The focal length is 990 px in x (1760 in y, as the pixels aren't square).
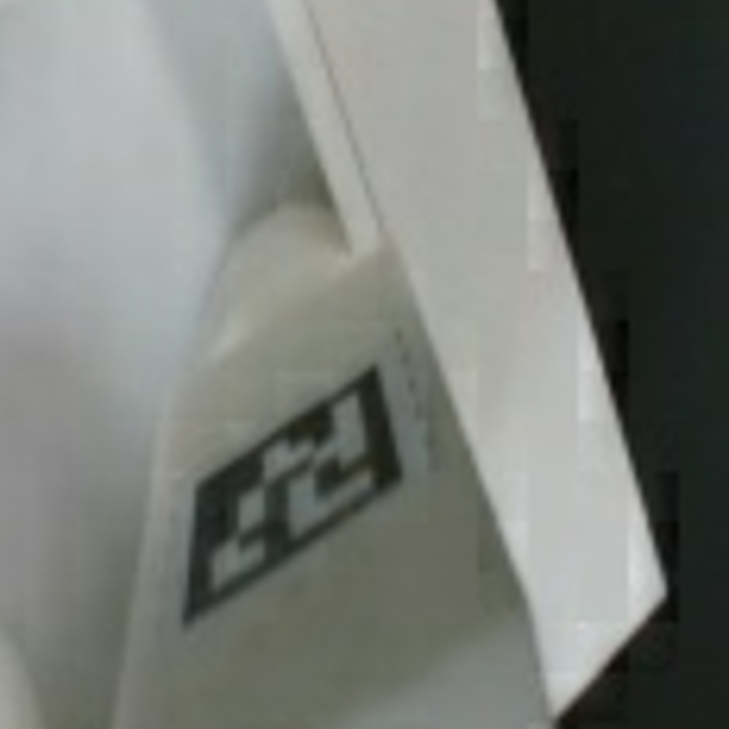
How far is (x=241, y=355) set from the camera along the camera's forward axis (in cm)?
12.4

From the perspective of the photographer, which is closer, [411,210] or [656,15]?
[411,210]

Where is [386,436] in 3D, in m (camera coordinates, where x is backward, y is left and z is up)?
(-0.093, -0.002, -0.004)

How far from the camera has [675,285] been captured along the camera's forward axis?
6.74 inches

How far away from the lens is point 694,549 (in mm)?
179

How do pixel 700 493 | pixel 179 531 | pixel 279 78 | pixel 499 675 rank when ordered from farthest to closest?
pixel 700 493 > pixel 279 78 > pixel 179 531 > pixel 499 675

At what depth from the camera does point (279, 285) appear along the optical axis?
0.14m

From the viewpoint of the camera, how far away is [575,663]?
14.5cm

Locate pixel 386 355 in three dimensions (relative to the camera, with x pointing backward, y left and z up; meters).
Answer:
(-0.106, -0.002, 0.001)

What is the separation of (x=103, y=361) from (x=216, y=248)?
21 millimetres

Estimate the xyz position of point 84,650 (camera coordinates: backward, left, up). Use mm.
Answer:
(-162, 47, -27)

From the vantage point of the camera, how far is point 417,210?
0.13m

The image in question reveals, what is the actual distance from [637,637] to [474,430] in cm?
5.7

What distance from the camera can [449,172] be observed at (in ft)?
0.43

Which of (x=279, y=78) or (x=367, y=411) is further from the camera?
(x=279, y=78)

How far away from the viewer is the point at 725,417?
0.18 metres

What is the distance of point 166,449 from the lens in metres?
0.11

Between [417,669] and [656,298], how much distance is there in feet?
0.37

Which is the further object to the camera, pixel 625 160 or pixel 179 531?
pixel 625 160

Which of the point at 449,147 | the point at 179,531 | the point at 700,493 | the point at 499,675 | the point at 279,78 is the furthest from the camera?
the point at 700,493

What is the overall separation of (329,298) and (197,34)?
0.137 feet

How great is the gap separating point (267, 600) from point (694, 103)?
0.11 m

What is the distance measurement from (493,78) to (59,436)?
76mm
